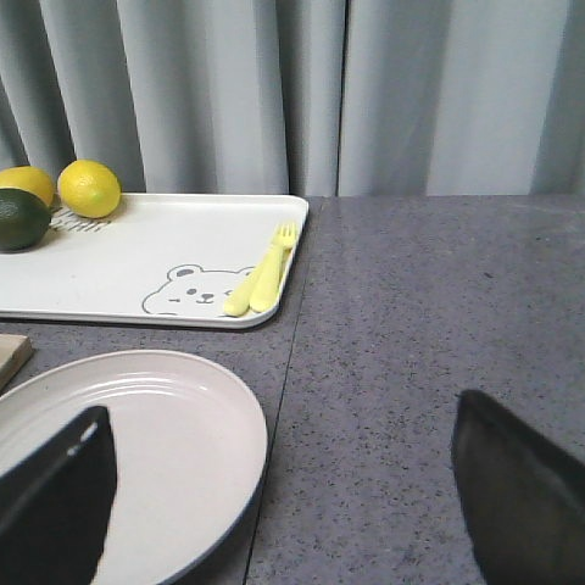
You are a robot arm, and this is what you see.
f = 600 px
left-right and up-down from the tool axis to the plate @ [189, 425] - 65 mm left / 165 mm down.
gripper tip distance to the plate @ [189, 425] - 303 mm.
